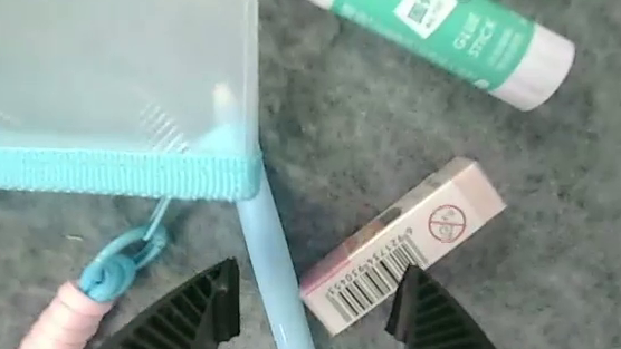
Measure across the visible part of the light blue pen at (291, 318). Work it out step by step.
Actual size ≈ 1.1 cm
Edges: (269, 325), (305, 315)
Apparent size = √((305 - 269)² + (325 - 315)²) = 37 px
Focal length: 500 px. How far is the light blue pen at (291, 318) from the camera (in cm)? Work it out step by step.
Distance from the camera = focal length × actual size / apparent size = 500 × 1.1 / 37 = 14.9 cm
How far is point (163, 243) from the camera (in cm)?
14.9
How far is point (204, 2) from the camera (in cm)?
14.0
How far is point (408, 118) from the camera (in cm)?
14.6
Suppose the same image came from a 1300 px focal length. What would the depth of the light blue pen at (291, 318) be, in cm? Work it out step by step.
Distance from the camera = focal length × actual size / apparent size = 1300 × 1.1 / 37 = 38.6 cm
